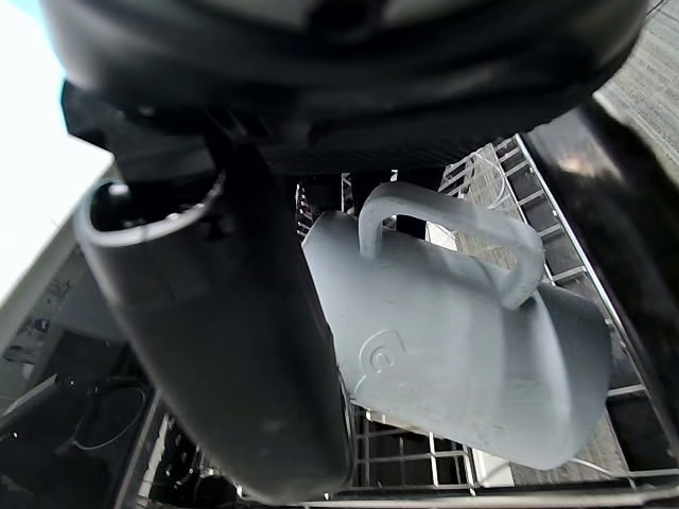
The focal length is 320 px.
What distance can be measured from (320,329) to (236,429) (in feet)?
0.08

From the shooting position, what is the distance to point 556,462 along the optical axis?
97 mm

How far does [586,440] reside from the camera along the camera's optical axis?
0.321ft

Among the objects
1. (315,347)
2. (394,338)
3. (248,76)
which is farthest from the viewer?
(394,338)

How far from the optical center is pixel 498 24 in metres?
0.04

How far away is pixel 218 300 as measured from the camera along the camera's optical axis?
0.164 ft

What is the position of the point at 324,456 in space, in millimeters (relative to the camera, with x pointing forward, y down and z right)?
(73, 45, -4)

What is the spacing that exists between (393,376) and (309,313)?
50mm

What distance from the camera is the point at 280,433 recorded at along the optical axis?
65mm

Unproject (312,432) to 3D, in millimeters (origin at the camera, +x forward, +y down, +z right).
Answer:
(68, 37, -7)

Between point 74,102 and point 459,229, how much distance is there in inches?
3.36

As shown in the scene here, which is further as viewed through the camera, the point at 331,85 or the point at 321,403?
the point at 321,403

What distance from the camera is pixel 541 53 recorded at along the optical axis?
4.5cm

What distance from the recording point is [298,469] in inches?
2.80

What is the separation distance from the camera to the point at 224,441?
0.207 ft

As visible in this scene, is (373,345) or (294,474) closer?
(294,474)

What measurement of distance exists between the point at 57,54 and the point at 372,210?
0.238 ft

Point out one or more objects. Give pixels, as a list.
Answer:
- cup (467, 371)
